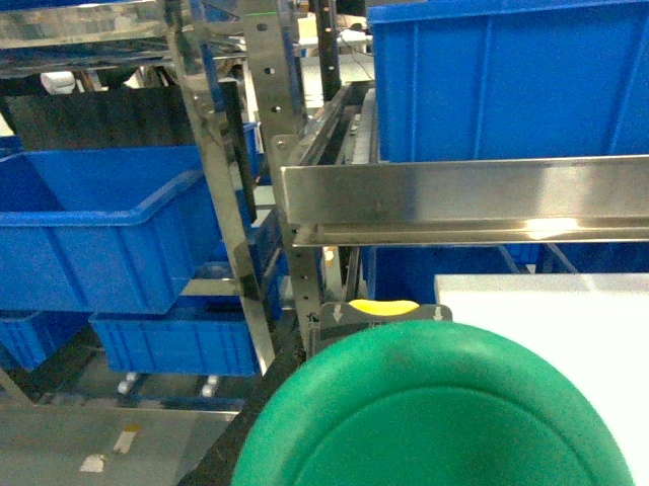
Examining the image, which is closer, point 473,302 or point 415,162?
point 415,162

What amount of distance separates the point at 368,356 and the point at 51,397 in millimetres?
1226

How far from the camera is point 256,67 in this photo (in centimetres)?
52.8

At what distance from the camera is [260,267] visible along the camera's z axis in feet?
2.355

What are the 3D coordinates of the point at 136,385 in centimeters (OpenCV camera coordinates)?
(-50.4, 35.7, 105.6)

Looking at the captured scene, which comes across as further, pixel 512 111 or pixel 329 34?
pixel 329 34

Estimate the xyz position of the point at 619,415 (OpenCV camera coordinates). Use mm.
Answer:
(275, 160, 385)

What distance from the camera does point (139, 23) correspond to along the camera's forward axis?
18.77 inches

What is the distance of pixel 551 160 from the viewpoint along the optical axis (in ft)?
1.357

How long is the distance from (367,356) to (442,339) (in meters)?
0.016

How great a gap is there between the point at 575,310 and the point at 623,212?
13.3 cm

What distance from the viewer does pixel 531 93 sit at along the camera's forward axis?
16.24 inches

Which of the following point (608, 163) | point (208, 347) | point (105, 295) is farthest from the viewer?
point (208, 347)

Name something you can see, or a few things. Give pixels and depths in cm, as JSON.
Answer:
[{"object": "green button cap", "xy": [436, 406], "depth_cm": 8.0}]

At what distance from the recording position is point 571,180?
1.374 ft

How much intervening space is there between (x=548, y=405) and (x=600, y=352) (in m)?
0.450

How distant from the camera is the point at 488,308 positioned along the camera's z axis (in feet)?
1.660

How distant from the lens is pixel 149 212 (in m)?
0.542
